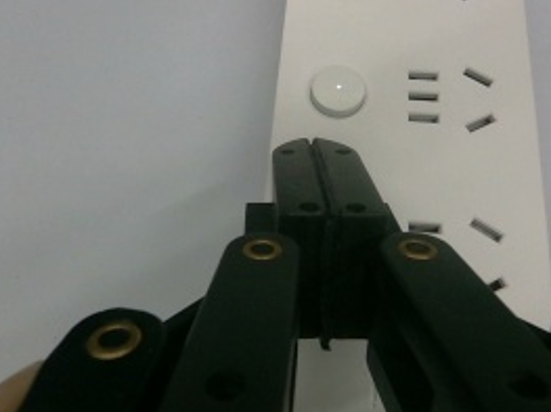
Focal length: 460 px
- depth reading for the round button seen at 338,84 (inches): 5
